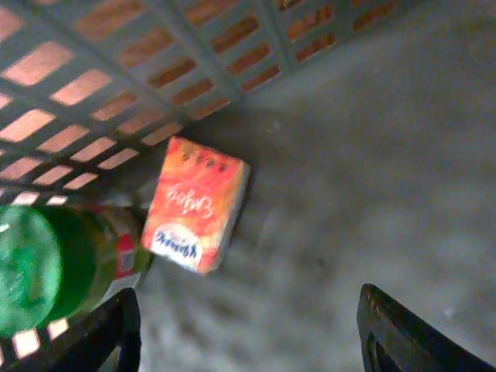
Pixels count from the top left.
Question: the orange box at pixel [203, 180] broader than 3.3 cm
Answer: yes

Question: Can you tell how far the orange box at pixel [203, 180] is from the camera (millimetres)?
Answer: 205 mm

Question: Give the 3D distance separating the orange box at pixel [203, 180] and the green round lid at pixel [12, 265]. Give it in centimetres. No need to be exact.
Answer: 11 cm

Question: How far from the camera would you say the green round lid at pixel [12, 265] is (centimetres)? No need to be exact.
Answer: 17 cm

